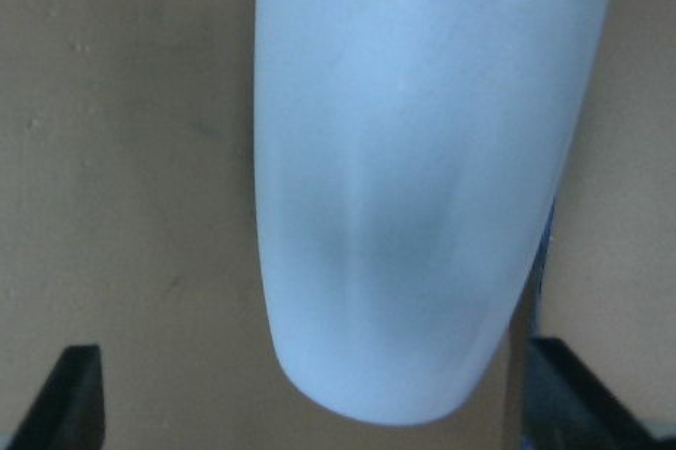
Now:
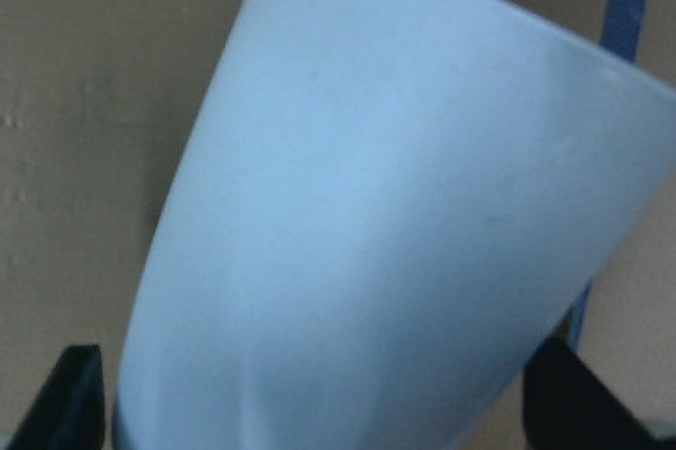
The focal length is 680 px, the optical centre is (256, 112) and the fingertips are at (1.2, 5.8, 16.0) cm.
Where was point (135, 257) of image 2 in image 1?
[185, 158]
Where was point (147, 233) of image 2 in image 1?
[194, 138]
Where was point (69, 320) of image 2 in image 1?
[132, 211]
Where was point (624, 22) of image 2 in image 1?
out of view
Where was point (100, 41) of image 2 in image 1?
out of view
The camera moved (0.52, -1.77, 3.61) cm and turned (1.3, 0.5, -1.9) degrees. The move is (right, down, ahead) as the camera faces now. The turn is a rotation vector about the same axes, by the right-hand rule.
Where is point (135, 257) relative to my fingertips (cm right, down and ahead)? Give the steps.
In image 1: (185, 158)
Lens distortion: small
Without the rotation = (185, 158) rotated by (-1.3, -0.5, 1.9) degrees = (177, 171)
Parallax in y = 171 − 257 = -86 px
Pixels from centre = 171 − 112 = 59 px
Depth = (focal length × move down − pixels from centre × move ahead) / parallax = (680 × (-1.77) − 59 × 3.61) / (-86) = (-1203.6 − 212.99) / (-86) = -1416.59 / (-86) = 16.5 cm
Right of the camera = (x − centre x) × depth / focal length = (135 − 256) × 16.5 / 680 = -2.9 cm
Down from the camera = (y − centre y) × depth / focal length = (257 − 112) × 16.5 / 680 = 3.5 cm
Offset = (right, down, depth) − fingertips = (-2.9, 3.5, 16.5) − (1.2, 5.8, 16.0) = (-4.1, -2.3, 0.5) cm
Is that point where the fingertips would close? no
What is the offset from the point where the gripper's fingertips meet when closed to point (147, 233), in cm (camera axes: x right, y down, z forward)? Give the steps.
In image 1: (194, 138)
Lens distortion: small
Without the rotation = (194, 138) rotated by (-1.3, -0.5, 1.9) degrees = (187, 151)
Parallax in y = 151 − 233 = -82 px
Pixels from centre = 151 − 112 = 39 px
Depth = (focal length × move down − pixels from centre × move ahead) / parallax = (680 × (-1.77) − 39 × 3.61) / (-82) = (-1203.6 − 140.79) / (-82) = -1344.39 / (-82) = 16.4 cm
Right of the camera = (x − centre x) × depth / focal length = (147 − 256) × 16.4 / 680 = -2.6 cm
Down from the camera = (y − centre y) × depth / focal length = (233 − 112) × 16.4 / 680 = 2.9 cm
Offset = (right, down, depth) − fingertips = (-2.6, 2.9, 16.4) − (1.2, 5.8, 16.0) = (-3.8, -2.9, 0.4) cm
Is that point where the fingertips would close? no
